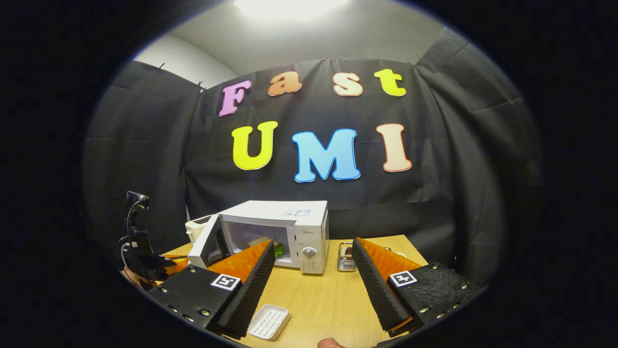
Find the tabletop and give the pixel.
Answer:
[318,299]

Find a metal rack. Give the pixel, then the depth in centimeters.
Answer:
(345, 257), 47.6 centimeters

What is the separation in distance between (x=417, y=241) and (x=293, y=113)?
3.673 feet

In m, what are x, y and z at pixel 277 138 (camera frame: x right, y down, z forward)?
(-0.198, -0.258, 0.861)

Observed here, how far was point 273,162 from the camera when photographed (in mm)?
865

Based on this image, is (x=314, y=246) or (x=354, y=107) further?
(x=354, y=107)

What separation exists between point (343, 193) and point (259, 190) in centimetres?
48.4

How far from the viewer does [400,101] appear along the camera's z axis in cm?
72.3

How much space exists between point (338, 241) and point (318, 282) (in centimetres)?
34.4

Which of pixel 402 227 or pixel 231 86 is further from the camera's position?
pixel 231 86

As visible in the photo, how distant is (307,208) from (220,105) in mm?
1070

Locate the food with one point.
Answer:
(279,250)

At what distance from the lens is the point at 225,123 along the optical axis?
90.7cm

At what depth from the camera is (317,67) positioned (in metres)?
0.817

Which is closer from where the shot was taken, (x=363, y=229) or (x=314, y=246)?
(x=314, y=246)

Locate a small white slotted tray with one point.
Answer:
[268, 321]

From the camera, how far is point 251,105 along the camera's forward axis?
891 mm

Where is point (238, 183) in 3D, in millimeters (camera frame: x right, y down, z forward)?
(-459, 46, 893)

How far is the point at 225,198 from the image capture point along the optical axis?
0.889 meters

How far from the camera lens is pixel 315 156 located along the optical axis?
0.830 m

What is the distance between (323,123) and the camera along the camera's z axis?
2.688 feet
